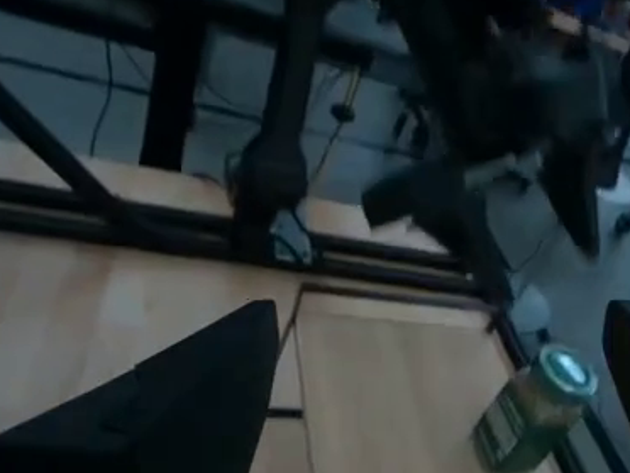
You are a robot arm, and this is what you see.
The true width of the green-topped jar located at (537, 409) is 5.0cm.
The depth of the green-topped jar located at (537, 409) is 37.8cm.
